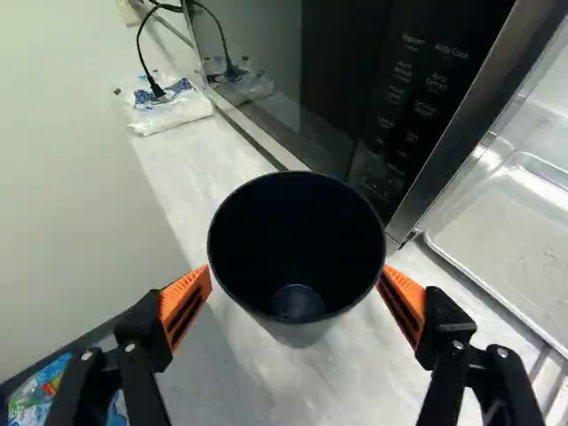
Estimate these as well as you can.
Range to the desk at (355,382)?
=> 0.203 m
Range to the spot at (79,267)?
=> 0.741 m
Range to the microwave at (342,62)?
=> 0.171 m
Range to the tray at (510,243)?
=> 0.290 m
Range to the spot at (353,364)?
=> 0.211 m
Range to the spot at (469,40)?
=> 0.104 m
